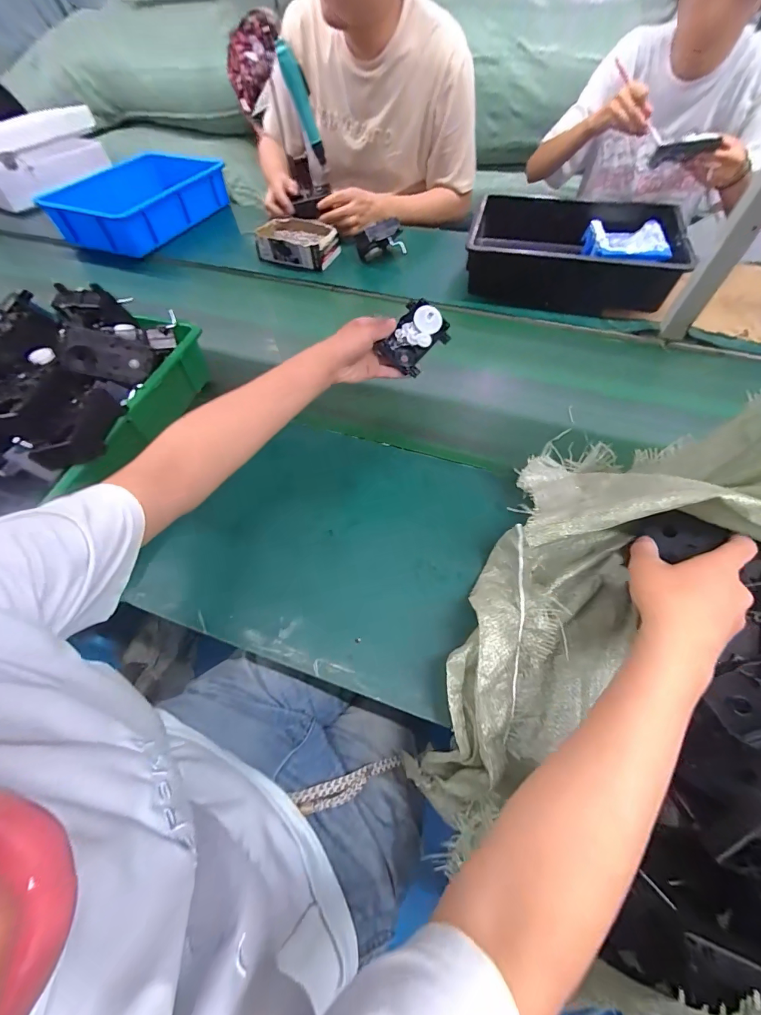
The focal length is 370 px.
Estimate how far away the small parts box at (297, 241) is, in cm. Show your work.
Edges: (255, 239), (340, 248)
Physical size: about 21.3 cm
Apparent size = sqrt((340 - 255)^2 + (248 - 239)^2) = 85 px
Depth = focal length * physical size / apparent size = 370 * 21.3 / 85 = 92.7 cm
